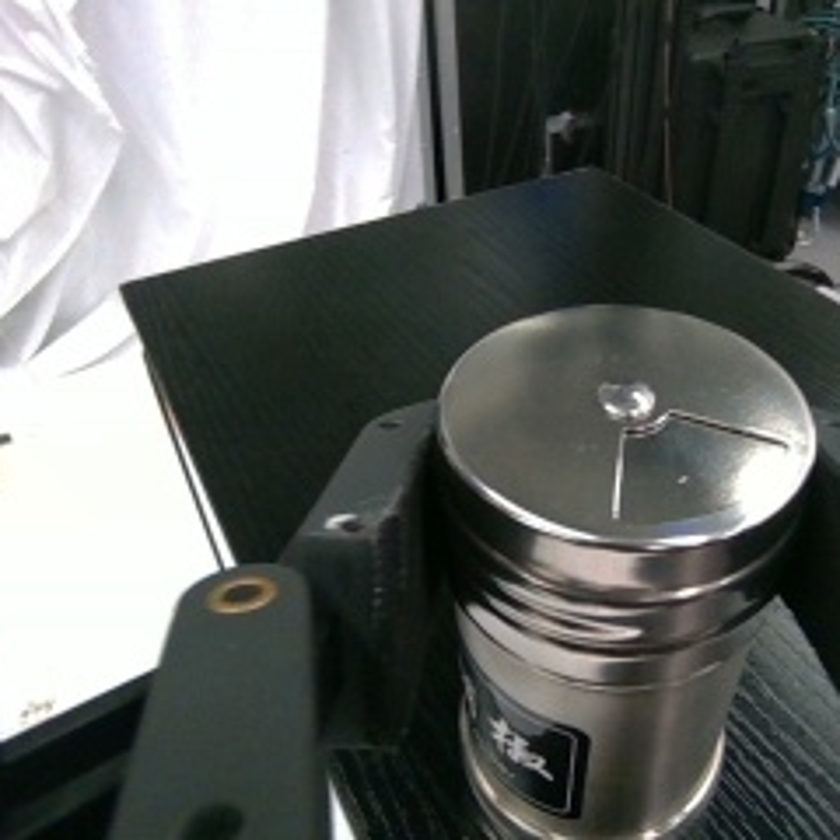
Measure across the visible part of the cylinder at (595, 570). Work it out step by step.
True size: about 2.9 cm
Edges: (453, 570), (775, 570)
Apparent size = 775 - 453 = 322 px
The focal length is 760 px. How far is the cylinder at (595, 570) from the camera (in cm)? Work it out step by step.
Distance from the camera = focal length * true size / apparent size = 760 * 2.9 / 322 = 6.8 cm
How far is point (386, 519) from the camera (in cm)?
7.1
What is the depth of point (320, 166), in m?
1.650
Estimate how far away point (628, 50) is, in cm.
122.1
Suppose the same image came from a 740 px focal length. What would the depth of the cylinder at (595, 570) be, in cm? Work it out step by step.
Distance from the camera = focal length * true size / apparent size = 740 * 2.9 / 322 = 6.7 cm
